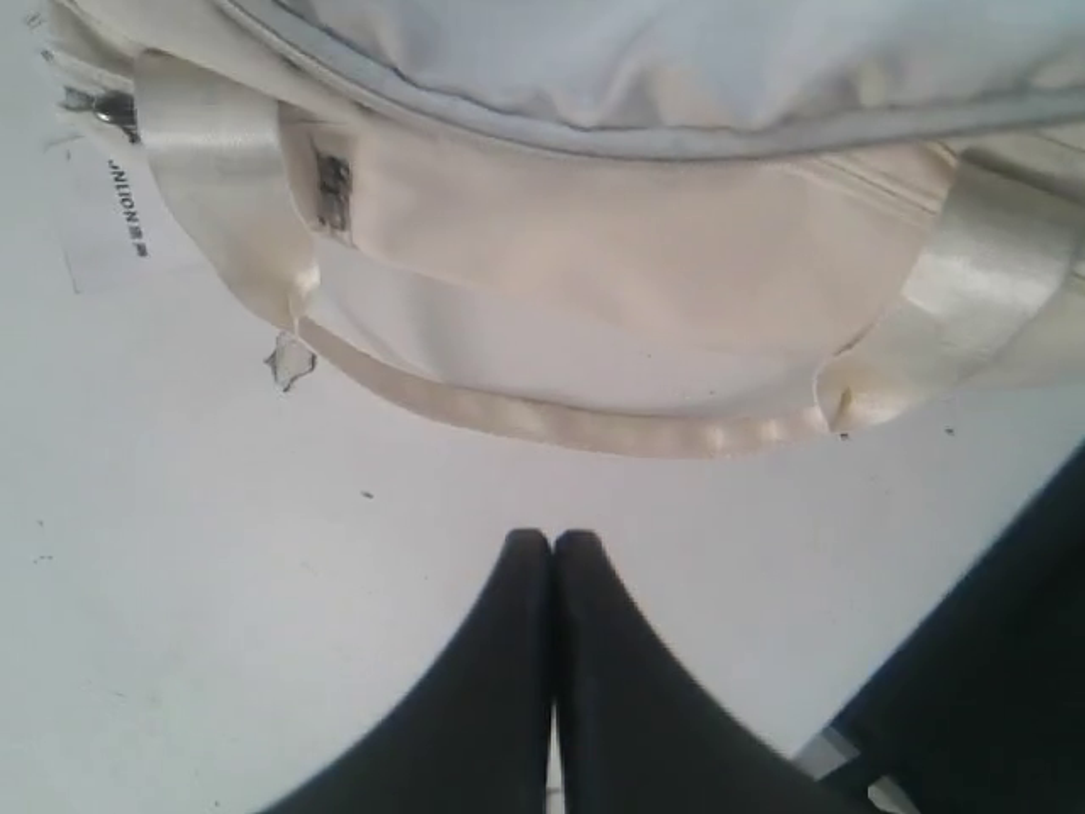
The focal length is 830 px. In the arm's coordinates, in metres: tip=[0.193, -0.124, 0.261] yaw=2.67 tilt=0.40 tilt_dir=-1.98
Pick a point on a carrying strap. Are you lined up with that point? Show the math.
Carrying strap: pixel (560, 423)
Going straight down, the gripper lands at: (557, 464)
Offset right in the picture ≈ 0.001 m
Offset up in the picture ≈ 0.018 m
Picture right, in the arm's axes = (cos(yaw), sin(yaw)) = (cos(2.67), sin(2.67)) = (-0.891, 0.454)
Picture up, in the arm's axes = (-sin(yaw), cos(yaw)) = (-0.454, -0.891)
Move = offset right · picture right + offset up · picture up = 0.001 · (-0.891, 0.454) + 0.018 · (-0.454, -0.891) = (-0.009, -0.016) m
Goal = tip + move = (0.193, -0.124) + (-0.009, -0.016) = (0.184, -0.140) m
Distance to move = √((-0.009)² + (-0.016)²) = 0.018 m
Lined up (within 0.02 m)? 0.018 < 0.02, so yes
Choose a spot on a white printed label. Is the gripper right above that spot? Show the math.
White printed label: pixel (117, 214)
Going straight down, the gripper lands at: (557, 464)
Offset right in the picture ≈ -0.199 m
Offset up in the picture ≈ 0.112 m
Picture right, in the arm's axes = (cos(yaw), sin(yaw)) = (cos(2.67), sin(2.67)) = (-0.891, 0.454)
Picture up, in the arm's axes = (-sin(yaw), cos(yaw)) = (-0.454, -0.891)
Move = offset right · picture right + offset up · picture up = -0.199 · (-0.891, 0.454) + 0.112 · (-0.454, -0.891) = (0.126, -0.190) m
Goal = tip + move = (0.193, -0.124) + (0.126, -0.190) = (0.319, -0.314) m
Distance to move = √(0.126² + (-0.190)²) = 0.228 m
Lined up (within 0.02 m)? 0.228 ≥ 0.02, so no
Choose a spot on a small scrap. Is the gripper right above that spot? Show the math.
Small scrap: pixel (290, 362)
Going straight down, the gripper lands at: (557, 464)
Offset right in the picture ≈ -0.120 m
Offset up in the picture ≈ 0.046 m
Picture right, in the arm's axes = (cos(yaw), sin(yaw)) = (cos(2.67), sin(2.67)) = (-0.891, 0.454)
Picture up, in the arm's axes = (-sin(yaw), cos(yaw)) = (-0.454, -0.891)
Move = offset right · picture right + offset up · picture up = -0.120 · (-0.891, 0.454) + 0.046 · (-0.454, -0.891) = (0.086, -0.095) m
Goal = tip + move = (0.193, -0.124) + (0.086, -0.095) = (0.279, -0.219) m
Distance to move = √(0.086² + (-0.095)²) = 0.128 m
Lined up (within 0.02 m)? 0.128 ≥ 0.02, so no
